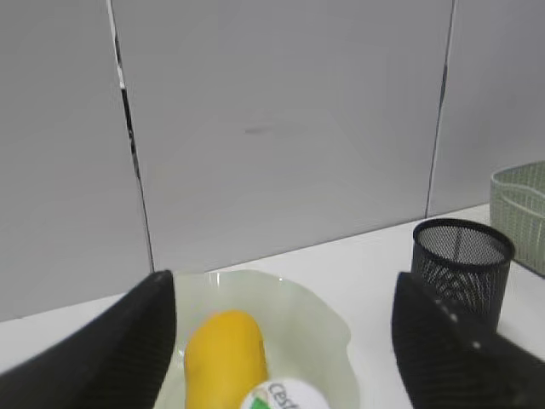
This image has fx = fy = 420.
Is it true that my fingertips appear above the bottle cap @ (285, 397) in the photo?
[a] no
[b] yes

b

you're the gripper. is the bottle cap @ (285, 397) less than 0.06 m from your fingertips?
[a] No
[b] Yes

b

